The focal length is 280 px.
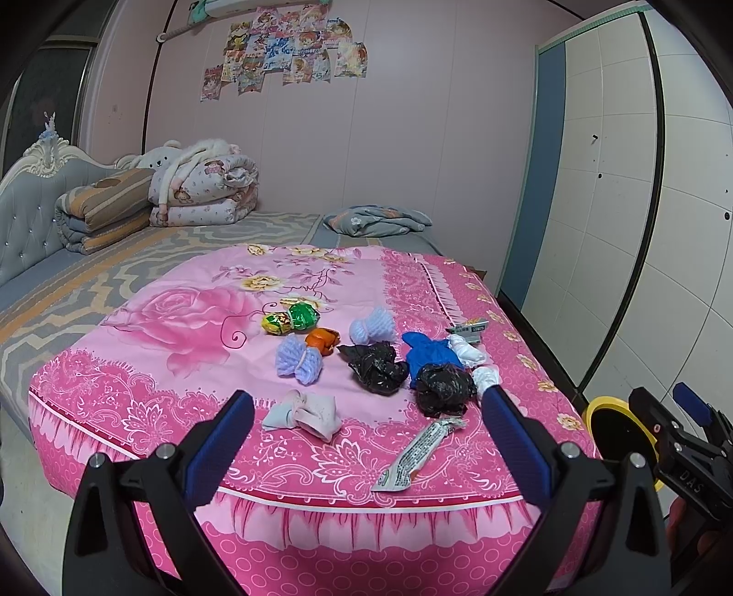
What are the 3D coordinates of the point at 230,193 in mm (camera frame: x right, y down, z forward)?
(-759, -662, 1338)

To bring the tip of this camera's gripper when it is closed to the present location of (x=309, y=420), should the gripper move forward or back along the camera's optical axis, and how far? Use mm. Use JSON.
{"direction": "forward", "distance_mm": 122}

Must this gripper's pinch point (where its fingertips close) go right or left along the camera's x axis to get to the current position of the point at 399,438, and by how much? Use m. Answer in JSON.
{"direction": "right", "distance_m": 0.037}

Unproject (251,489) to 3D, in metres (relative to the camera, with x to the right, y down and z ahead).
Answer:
(-0.109, 0.168, 0.212)

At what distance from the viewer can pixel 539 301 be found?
1408mm

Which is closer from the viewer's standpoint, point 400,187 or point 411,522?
point 411,522

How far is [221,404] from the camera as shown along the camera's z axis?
11.84 inches

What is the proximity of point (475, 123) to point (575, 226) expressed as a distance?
0.941 m

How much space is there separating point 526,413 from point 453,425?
0.141m

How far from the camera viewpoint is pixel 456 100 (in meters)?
1.371

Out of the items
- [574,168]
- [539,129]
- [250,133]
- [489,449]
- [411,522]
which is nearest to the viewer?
[411,522]

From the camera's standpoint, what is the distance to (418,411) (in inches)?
13.33

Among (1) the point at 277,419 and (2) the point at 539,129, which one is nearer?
(1) the point at 277,419

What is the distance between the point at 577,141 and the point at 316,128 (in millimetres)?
1573

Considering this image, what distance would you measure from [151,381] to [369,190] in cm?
170.9

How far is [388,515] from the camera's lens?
20.2cm

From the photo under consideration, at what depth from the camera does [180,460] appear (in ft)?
0.199

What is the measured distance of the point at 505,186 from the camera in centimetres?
162.2

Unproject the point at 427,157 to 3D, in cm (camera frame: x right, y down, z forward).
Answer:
(39.4, -99.7, 158.7)

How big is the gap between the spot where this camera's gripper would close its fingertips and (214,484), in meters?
0.082

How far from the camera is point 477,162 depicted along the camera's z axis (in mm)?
1566

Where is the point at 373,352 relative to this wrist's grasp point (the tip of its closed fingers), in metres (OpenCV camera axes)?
(0.009, 0.019, 0.241)

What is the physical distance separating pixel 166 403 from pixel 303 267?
1.740 feet

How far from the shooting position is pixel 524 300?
5.208 feet

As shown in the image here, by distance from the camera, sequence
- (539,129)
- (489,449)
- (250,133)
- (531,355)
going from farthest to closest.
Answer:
(250,133) → (539,129) → (531,355) → (489,449)

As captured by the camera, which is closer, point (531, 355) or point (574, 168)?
point (531, 355)

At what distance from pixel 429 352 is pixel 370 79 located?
1.800 m
